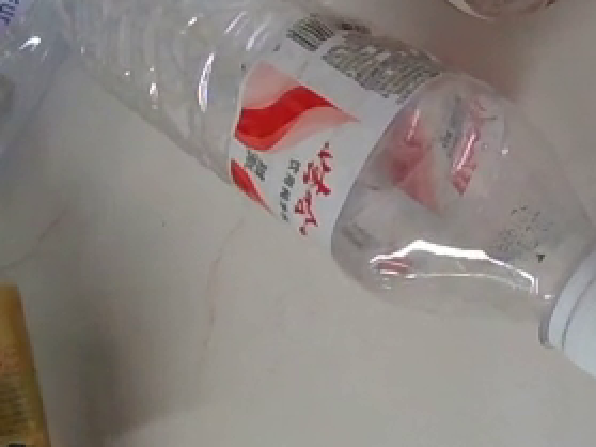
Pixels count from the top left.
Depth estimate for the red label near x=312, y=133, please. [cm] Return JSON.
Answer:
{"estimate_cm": 21.3}
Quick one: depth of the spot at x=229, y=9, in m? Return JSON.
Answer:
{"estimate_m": 0.242}
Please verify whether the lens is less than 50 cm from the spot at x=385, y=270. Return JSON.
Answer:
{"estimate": true}
